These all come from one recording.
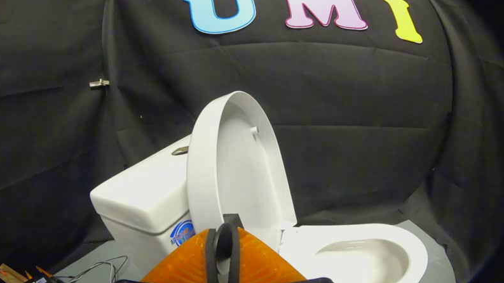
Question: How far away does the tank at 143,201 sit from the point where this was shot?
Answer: 0.159 meters

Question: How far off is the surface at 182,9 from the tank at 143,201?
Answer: 0.904 meters

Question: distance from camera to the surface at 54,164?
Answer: 0.583 meters

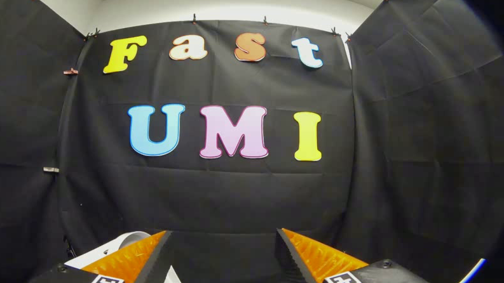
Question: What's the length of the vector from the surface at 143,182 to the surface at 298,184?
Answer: 0.782 meters

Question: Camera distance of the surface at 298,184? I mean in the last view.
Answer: 1.037 meters

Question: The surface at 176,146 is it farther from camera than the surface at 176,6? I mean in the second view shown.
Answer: nope

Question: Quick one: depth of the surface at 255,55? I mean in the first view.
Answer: 0.712 meters

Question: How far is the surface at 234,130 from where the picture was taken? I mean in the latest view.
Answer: 1.048 meters

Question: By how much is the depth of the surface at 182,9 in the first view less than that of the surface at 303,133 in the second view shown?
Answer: 0.440 meters

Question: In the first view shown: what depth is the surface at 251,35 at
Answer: 0.691 meters

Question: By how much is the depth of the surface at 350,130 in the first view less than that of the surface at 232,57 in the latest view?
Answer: 0.460 meters

